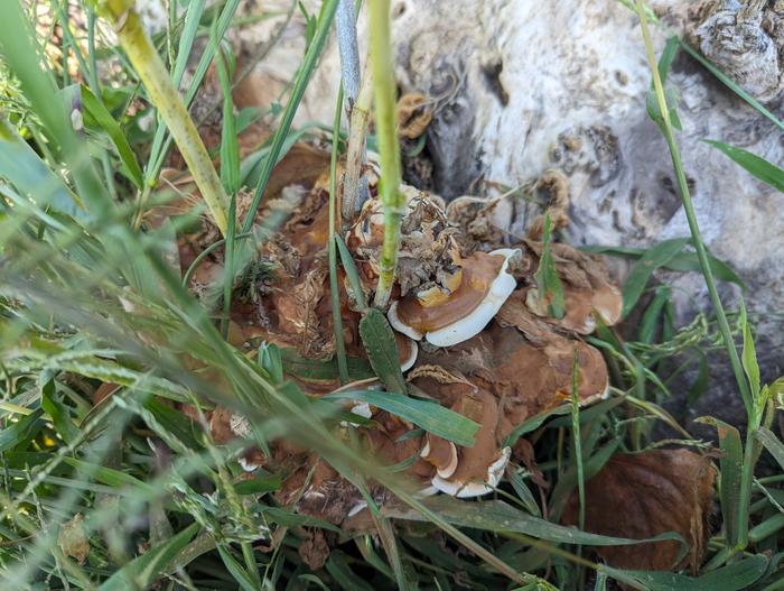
What does the green grass blade seen at 516,523 measure across, in centimeters? 1.0
Not the length, the width: how wide is the thin plant stem seen at 333,248, in centimeters? 0.3
Looking at the picture, what's the actual width of the long grass leaf seen at 418,414, in centimeters? 1.0
